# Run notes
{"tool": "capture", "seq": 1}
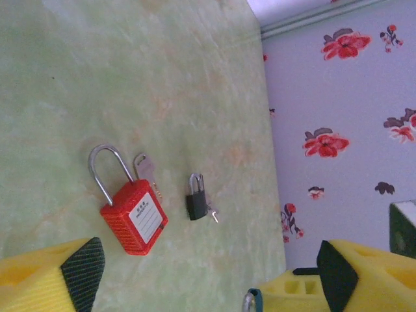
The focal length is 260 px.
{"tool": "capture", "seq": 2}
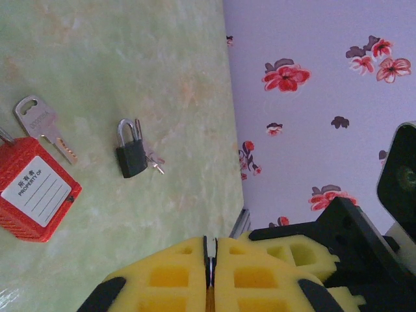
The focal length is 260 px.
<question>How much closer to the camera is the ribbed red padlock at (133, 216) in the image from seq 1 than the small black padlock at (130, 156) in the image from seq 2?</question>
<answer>0.043 m</answer>
